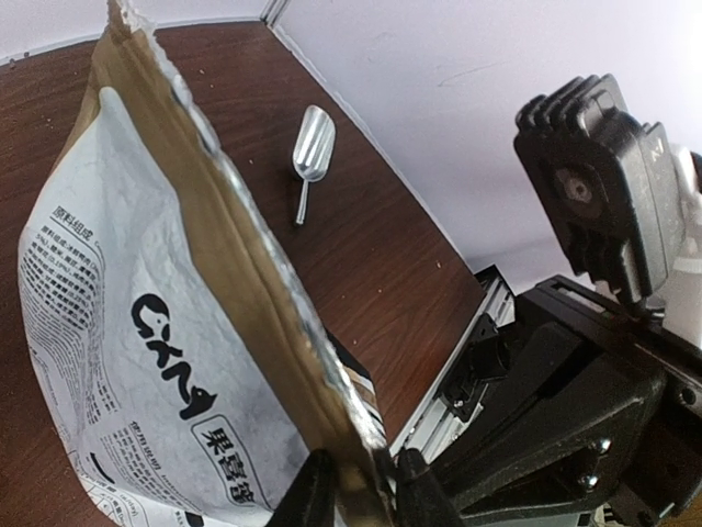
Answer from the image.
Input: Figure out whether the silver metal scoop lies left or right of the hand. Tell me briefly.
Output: Left!
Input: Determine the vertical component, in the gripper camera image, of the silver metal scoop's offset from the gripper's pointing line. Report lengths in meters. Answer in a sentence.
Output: Moving 0.039 meters up aligns it.
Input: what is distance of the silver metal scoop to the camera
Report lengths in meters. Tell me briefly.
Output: Estimated at 0.460 meters.
